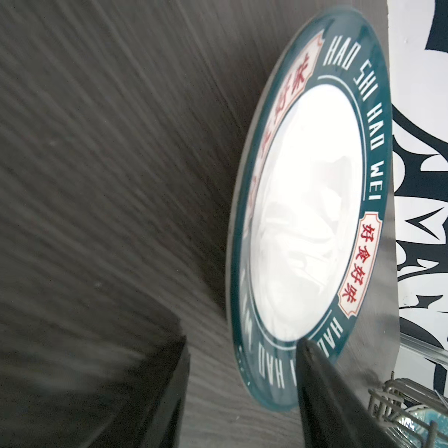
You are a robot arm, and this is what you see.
[INFO] the lettered plate at <299, 193> along-axis offset from the jaw tips: 66 mm.
[INFO] fingertip centering move for the lettered plate at <299, 193>: 34 mm to the right, 36 mm up.
